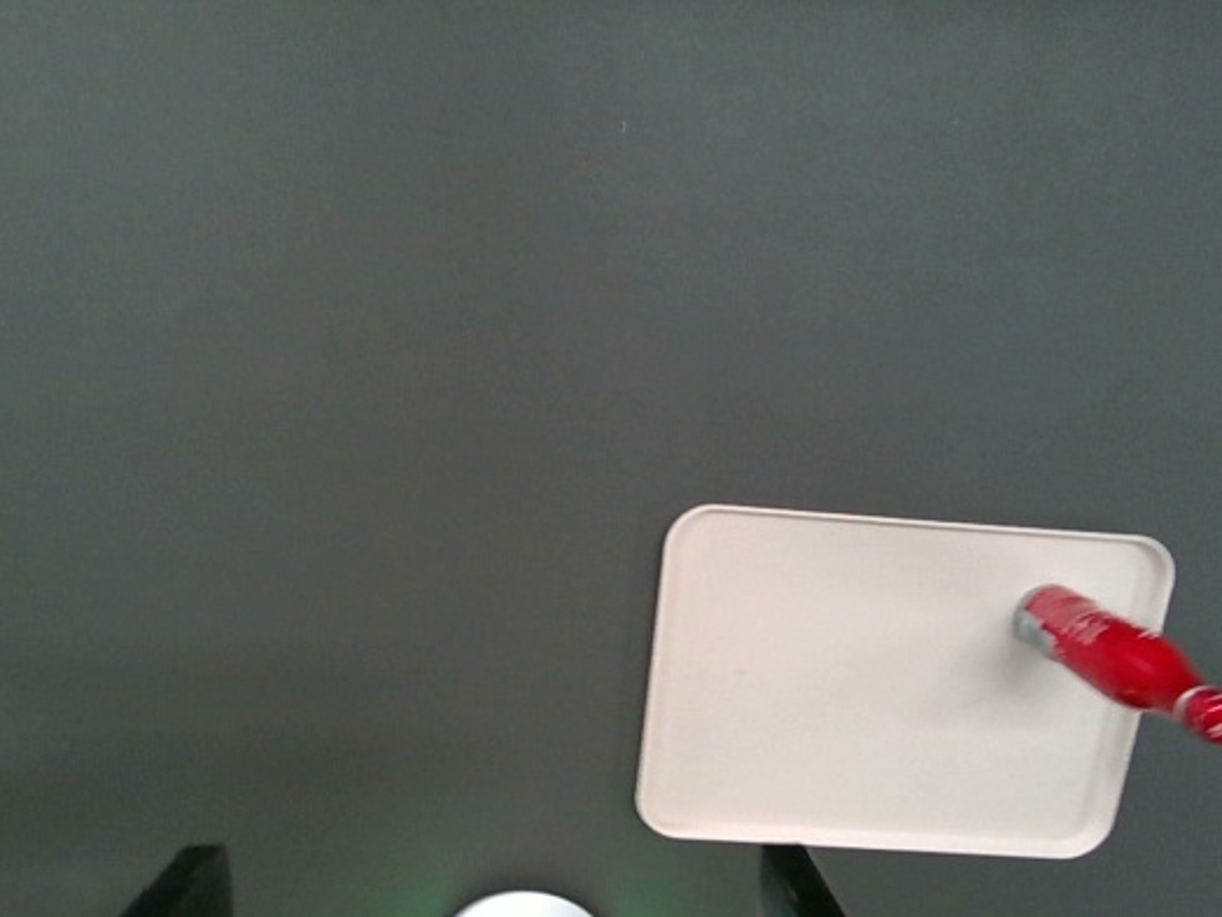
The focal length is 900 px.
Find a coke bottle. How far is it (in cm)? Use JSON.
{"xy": [1127, 663], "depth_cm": 53.9}
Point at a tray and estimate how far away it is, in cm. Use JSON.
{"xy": [847, 694], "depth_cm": 67.5}
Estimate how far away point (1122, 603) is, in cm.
66.2
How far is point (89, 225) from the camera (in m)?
0.59
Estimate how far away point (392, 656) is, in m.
0.67
